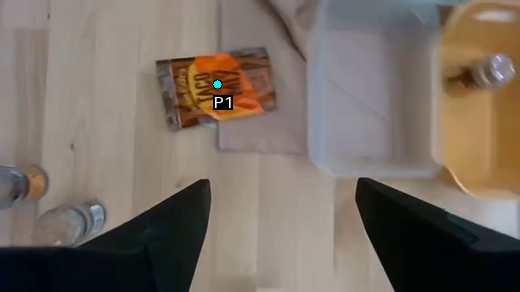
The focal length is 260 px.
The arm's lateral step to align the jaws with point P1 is 0.059 metres to the left.
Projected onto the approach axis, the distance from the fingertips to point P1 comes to 0.201 metres.
